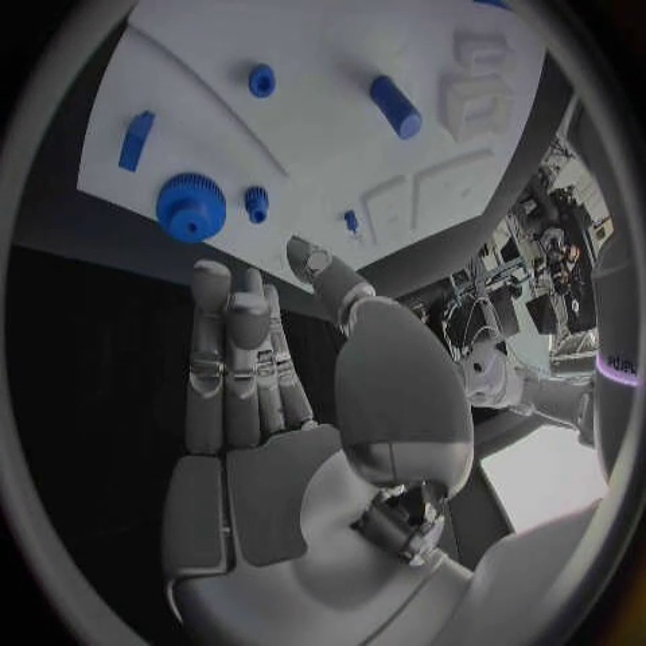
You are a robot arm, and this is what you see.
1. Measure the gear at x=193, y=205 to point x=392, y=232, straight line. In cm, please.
25.2 cm.
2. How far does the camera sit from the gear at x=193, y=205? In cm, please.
10.8 cm.
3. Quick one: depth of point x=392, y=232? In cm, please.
24.6 cm.
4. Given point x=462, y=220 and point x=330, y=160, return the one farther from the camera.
Point x=462, y=220.
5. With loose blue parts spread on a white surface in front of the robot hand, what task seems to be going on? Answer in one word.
Assembly
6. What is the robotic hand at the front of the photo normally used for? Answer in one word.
Grasping
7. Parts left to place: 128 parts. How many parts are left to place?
There are 128 parts left to place.
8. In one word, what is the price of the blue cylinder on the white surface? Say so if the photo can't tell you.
Unknown
